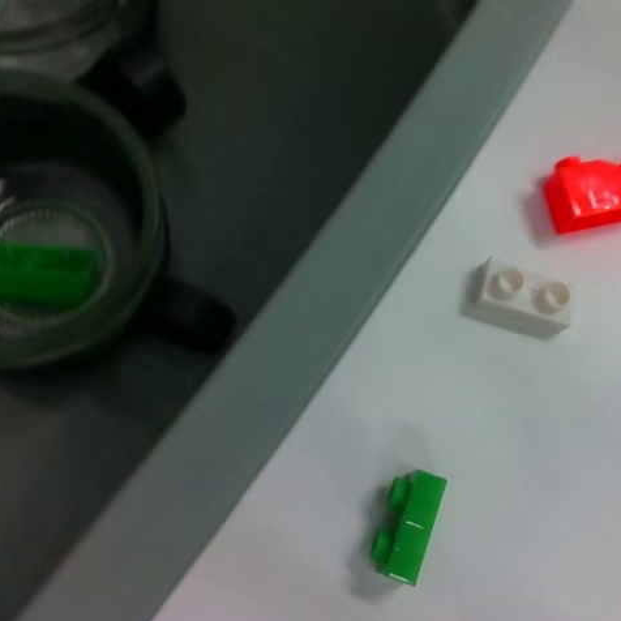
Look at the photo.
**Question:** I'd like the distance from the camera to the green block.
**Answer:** The distance from the camera to the green block is 230 mm.

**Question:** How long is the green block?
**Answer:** At full length, the green block measures close to 31 mm.

